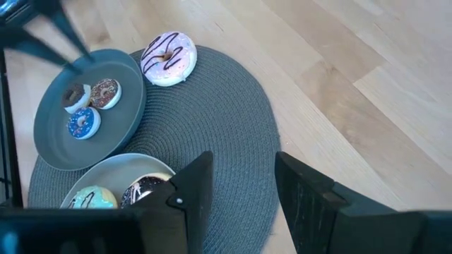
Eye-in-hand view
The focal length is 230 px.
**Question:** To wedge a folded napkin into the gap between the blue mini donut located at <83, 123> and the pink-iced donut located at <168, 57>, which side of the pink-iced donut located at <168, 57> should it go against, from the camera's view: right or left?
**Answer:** Left

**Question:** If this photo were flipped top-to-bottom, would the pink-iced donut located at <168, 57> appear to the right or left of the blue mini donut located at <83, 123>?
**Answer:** Right

